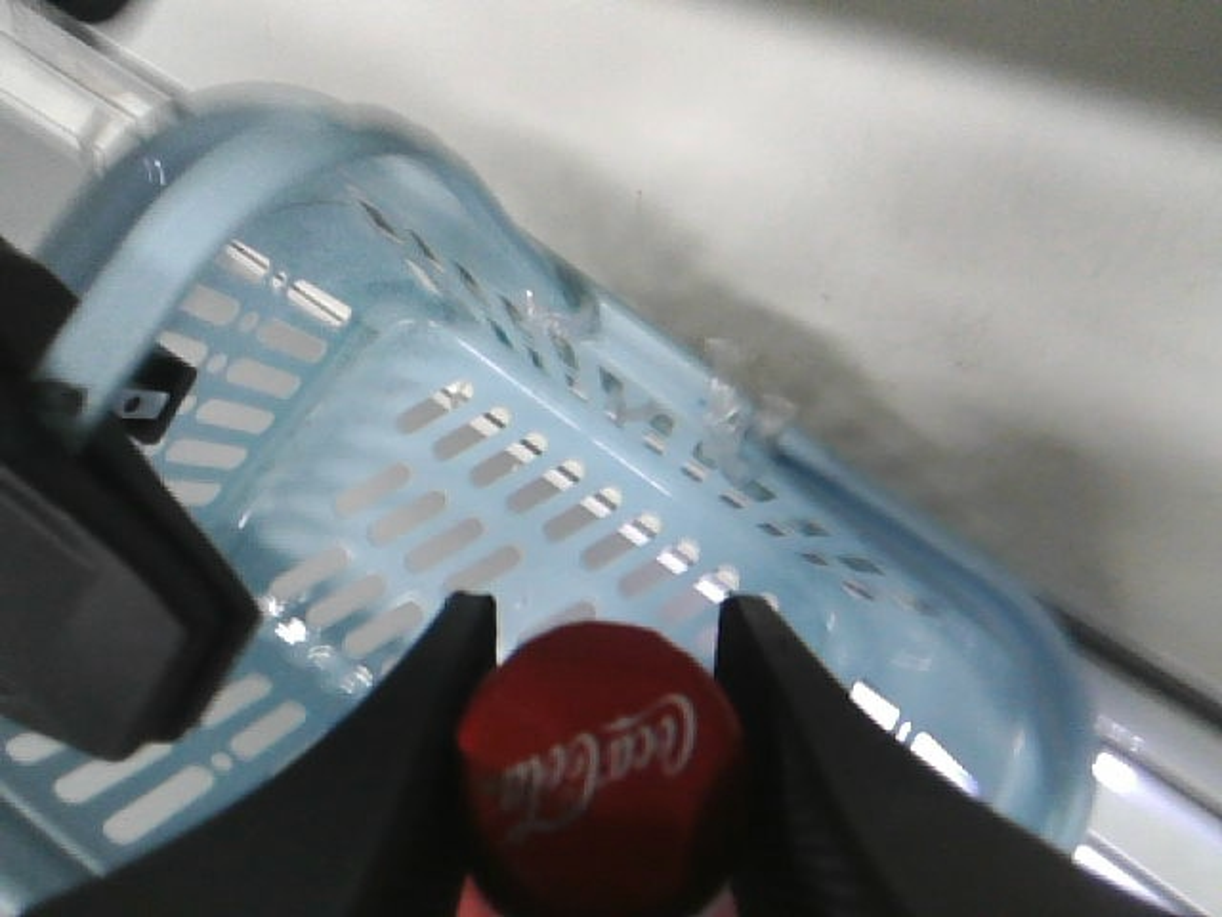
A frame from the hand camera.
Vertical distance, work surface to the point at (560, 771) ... 18.5 centimeters
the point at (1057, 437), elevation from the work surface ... 0.0 centimeters
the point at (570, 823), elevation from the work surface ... 18.3 centimeters
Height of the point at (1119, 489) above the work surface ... 0.0 centimeters
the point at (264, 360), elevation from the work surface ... 3.5 centimeters
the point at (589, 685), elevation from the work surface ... 18.0 centimeters
